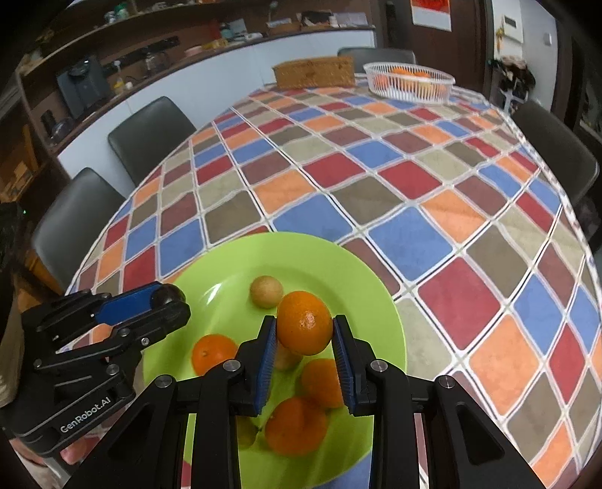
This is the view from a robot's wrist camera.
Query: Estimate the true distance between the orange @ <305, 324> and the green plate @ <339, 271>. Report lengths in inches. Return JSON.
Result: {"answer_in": 3.4}
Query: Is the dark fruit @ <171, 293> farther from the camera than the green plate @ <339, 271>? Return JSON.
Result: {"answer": false}
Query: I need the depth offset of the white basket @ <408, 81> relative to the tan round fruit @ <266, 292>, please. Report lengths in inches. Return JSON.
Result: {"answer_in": 9.1}
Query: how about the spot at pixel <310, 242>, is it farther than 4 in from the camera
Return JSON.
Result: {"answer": true}
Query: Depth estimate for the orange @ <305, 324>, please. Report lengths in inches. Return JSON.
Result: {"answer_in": 4.2}
